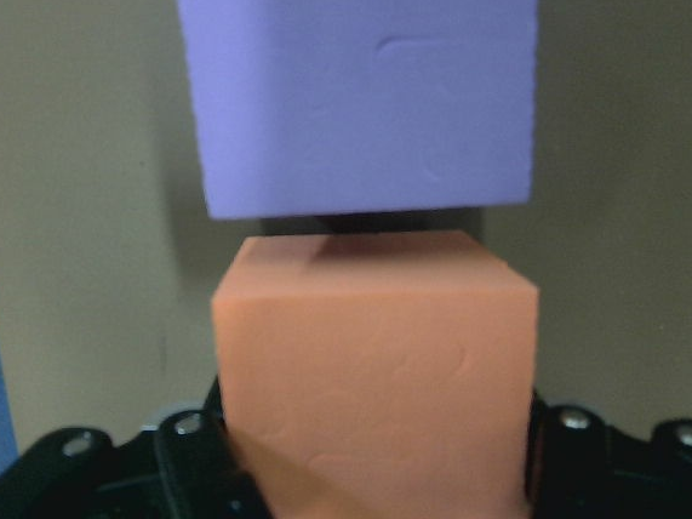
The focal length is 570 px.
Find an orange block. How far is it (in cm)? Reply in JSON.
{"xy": [377, 352], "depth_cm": 10.9}
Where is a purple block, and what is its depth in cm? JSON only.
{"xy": [364, 64], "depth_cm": 9.9}
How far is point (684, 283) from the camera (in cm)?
17.3
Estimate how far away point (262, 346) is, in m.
0.108
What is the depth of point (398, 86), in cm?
10.0
